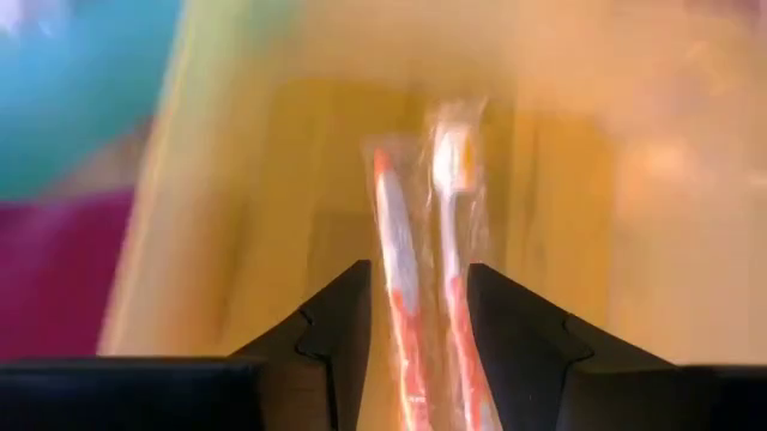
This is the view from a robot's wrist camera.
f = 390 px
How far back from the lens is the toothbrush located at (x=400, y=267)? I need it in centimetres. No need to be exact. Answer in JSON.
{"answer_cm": 15}
